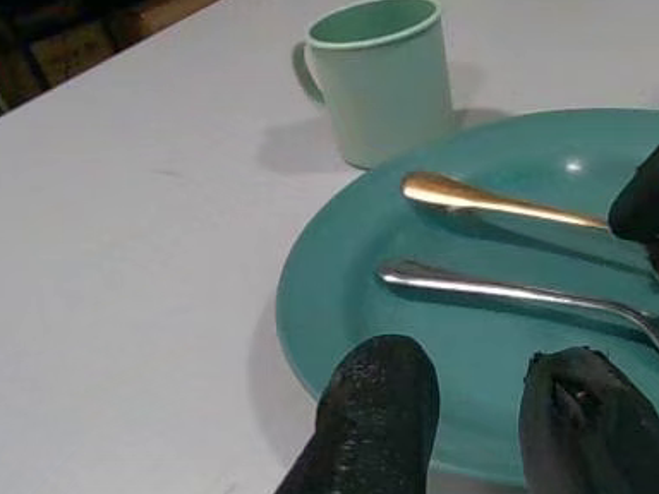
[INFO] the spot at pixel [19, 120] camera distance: 65.1 cm.
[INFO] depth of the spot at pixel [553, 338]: 25.5 cm.
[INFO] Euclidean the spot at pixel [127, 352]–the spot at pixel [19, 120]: 39.4 cm.
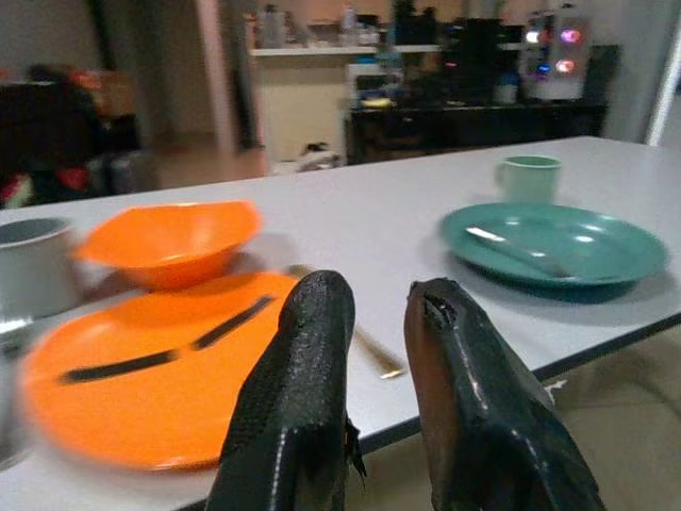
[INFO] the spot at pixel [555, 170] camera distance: 56.6 cm.
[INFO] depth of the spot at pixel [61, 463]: 25.9 cm.
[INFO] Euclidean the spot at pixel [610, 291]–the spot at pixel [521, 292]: 8.5 cm.
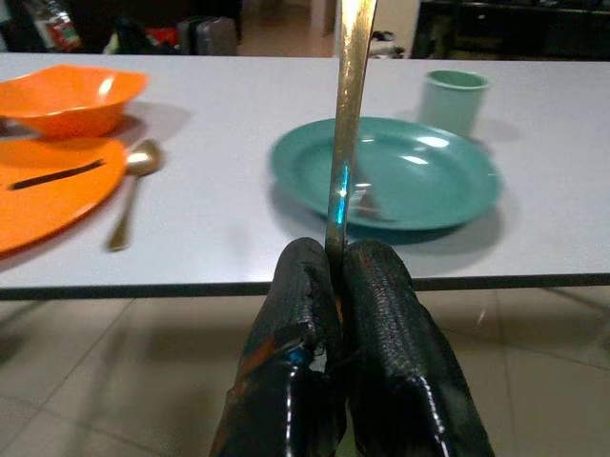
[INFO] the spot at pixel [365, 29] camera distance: 8.2 cm.
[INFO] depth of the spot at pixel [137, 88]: 49.2 cm.
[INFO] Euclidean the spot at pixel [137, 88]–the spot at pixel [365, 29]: 48.6 cm.
